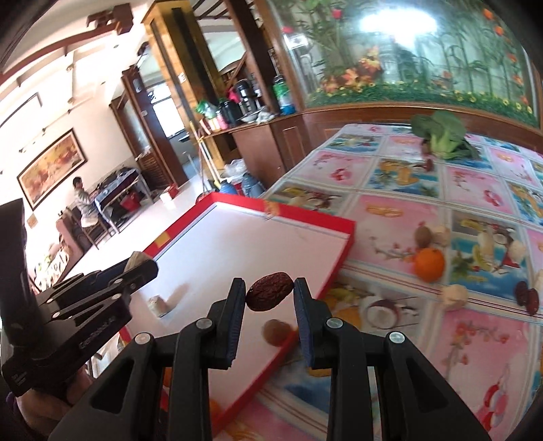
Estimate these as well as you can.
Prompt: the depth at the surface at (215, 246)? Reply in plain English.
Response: Looks like 29.0 centimeters.

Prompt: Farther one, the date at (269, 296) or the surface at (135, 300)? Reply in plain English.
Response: The surface at (135, 300) is the farther one.

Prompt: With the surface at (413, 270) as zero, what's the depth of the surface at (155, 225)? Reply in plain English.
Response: The surface at (155, 225) is farther by 227.8 centimeters.

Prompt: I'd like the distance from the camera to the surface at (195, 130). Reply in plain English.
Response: Approximately 183.8 centimeters.

